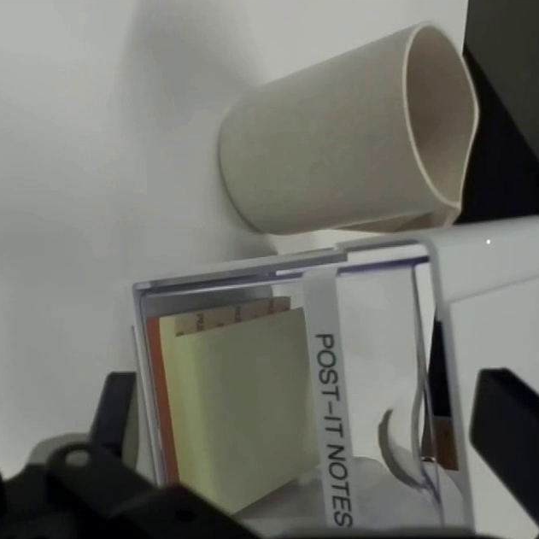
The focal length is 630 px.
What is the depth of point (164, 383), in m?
0.266
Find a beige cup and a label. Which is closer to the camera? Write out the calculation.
Beige cup: at (345, 140), depth ≈ 26.4 cm
Label: at (319, 279), depth ≈ 19.9 cm
Compare the depths: 19.9 < 26.4
Answer: label
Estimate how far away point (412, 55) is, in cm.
28.0
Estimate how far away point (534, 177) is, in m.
2.970
